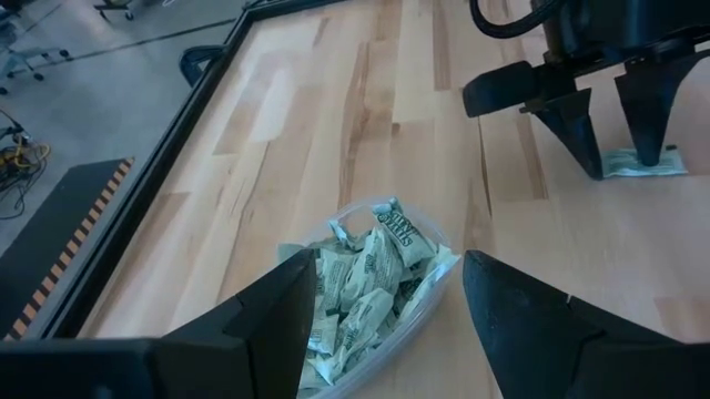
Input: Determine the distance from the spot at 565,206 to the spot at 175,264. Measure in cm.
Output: 33.9
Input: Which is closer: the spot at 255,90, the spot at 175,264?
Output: spot at 175,264
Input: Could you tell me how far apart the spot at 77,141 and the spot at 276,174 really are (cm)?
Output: 266.4
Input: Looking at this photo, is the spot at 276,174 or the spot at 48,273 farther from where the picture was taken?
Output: spot at 48,273
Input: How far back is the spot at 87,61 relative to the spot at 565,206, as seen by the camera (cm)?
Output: 284.0
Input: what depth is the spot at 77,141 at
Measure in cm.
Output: 233.7
